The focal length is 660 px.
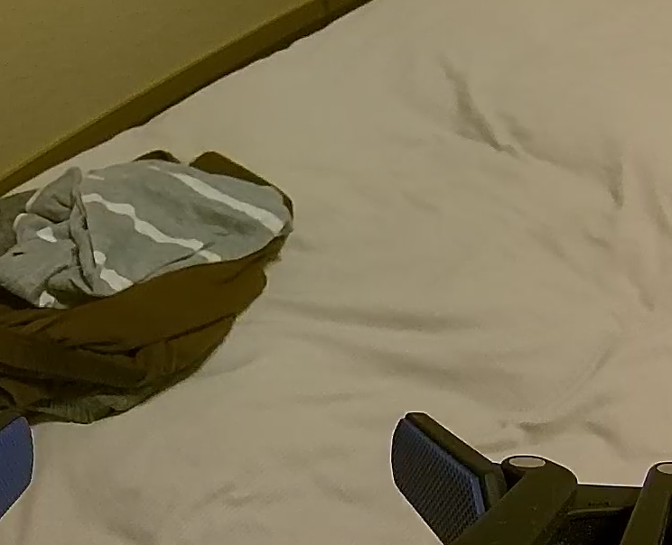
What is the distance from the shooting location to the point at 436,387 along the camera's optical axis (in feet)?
1.792

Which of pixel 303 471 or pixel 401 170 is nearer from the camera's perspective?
pixel 303 471

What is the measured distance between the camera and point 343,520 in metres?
0.469

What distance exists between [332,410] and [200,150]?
33.7cm

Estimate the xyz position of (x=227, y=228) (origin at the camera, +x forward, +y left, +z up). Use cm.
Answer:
(60.0, 9.8, 4.0)

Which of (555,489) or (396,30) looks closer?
(555,489)

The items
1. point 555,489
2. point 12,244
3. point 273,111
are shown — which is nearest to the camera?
point 555,489

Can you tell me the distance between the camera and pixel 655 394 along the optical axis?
540 millimetres

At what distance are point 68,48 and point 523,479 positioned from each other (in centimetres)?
168.3

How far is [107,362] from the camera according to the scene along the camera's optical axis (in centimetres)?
49.6

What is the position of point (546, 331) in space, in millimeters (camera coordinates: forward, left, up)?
(579, -189, -51)

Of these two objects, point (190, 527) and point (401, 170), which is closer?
point (190, 527)

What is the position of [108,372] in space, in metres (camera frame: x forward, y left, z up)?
(0.499, 0.175, -0.078)

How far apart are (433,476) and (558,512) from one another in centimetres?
3.5

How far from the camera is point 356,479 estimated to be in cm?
49.1

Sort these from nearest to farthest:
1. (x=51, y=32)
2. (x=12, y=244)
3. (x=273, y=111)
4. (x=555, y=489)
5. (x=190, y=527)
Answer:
(x=555, y=489) < (x=190, y=527) < (x=12, y=244) < (x=273, y=111) < (x=51, y=32)

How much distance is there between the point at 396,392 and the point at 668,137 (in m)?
0.454

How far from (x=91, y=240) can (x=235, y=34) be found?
149.7 cm

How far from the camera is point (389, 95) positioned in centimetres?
77.4

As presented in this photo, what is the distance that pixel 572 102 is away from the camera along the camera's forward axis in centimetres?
74.1

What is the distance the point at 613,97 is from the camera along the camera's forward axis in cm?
75.0

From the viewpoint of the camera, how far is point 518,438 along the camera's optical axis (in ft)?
1.697

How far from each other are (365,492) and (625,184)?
1.397 feet
